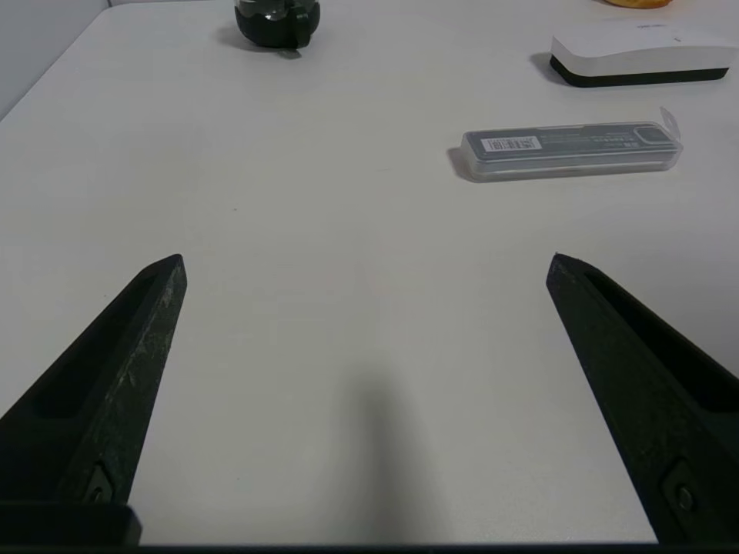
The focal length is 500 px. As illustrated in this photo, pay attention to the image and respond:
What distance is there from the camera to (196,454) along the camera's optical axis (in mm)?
182

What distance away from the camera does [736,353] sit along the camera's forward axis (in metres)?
0.22

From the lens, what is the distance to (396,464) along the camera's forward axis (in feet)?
0.60

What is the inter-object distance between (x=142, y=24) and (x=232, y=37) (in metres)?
0.11

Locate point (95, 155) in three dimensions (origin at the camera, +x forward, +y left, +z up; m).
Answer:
(0.316, 0.184, 0.082)

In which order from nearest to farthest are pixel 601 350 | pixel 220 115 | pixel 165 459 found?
pixel 601 350
pixel 165 459
pixel 220 115

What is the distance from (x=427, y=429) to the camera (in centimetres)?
19.3

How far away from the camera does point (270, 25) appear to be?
40.7cm

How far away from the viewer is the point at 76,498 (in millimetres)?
63

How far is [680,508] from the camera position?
0.267ft

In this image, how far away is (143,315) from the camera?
92 millimetres

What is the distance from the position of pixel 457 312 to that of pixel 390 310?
3.1 cm

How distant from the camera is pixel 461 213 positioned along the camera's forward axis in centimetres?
28.1

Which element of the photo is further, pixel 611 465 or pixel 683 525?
pixel 611 465

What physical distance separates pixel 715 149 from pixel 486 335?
22.2 centimetres

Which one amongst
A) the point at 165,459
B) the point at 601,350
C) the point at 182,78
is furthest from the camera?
the point at 182,78

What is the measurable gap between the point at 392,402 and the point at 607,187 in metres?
0.19

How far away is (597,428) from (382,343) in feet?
0.29

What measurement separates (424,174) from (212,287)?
146mm

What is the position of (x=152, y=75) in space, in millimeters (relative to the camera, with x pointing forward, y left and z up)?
(398, 183, 170)

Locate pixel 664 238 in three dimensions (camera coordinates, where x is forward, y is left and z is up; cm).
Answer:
(27.1, -15.2, 2.0)

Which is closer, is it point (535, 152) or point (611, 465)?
point (611, 465)

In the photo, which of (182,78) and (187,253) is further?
(182,78)
